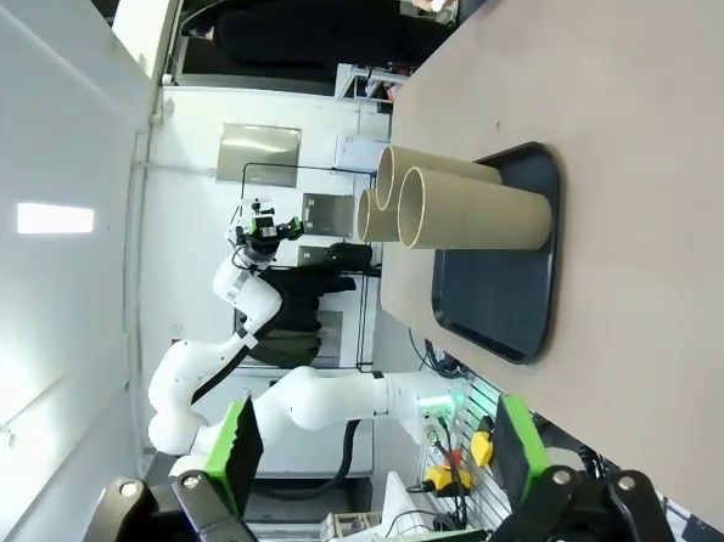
The range from the camera to the surface at [426, 327] is 2.7 feet.
In the real scene, the surface at [464, 312] and the surface at [309, 0] are separated by 6.8 feet, point to point.
The surface at [301, 457] appears at a camera distance of 14.5 feet.
Looking through the camera, the surface at [464, 312] is about 2.2 feet away.
From the viewpoint of this photo, the surface at [78, 150] is 8.0 feet away.
